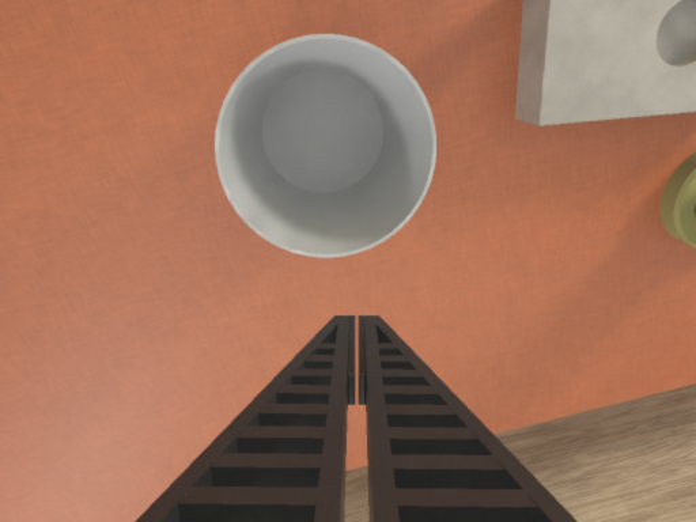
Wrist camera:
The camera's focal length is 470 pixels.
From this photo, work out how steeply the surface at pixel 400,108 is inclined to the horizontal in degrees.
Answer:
77
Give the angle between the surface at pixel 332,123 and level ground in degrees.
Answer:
0
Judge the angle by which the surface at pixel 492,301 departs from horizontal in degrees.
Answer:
0
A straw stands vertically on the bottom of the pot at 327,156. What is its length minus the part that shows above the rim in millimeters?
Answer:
83
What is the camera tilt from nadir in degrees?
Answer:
24
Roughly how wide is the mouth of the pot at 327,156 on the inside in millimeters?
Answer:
127
